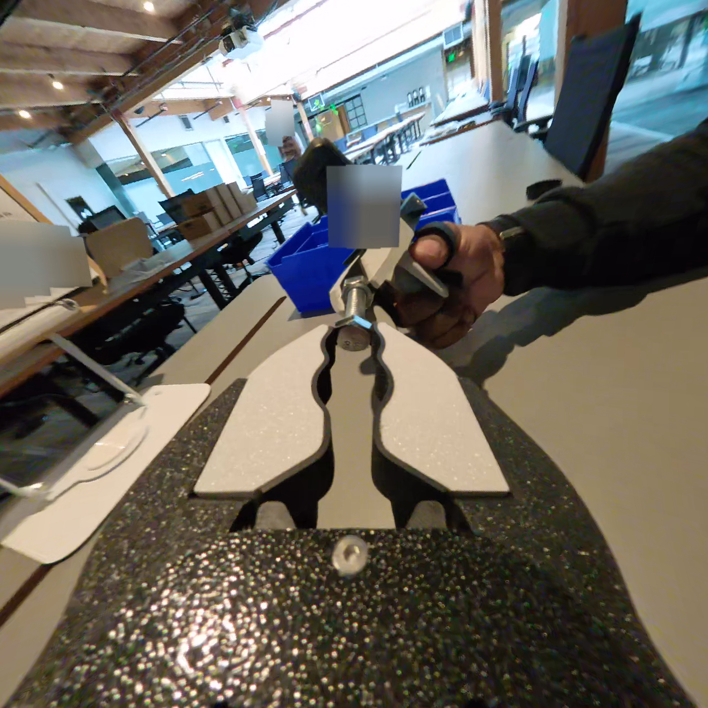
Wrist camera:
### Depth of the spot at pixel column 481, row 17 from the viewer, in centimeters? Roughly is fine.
434

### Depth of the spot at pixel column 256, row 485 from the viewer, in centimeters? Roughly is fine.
6

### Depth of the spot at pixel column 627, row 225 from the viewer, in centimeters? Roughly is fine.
27

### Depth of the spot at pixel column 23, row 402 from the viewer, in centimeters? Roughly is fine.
113

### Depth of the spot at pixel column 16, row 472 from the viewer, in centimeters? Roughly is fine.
196

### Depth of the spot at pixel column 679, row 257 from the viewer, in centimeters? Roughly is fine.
29

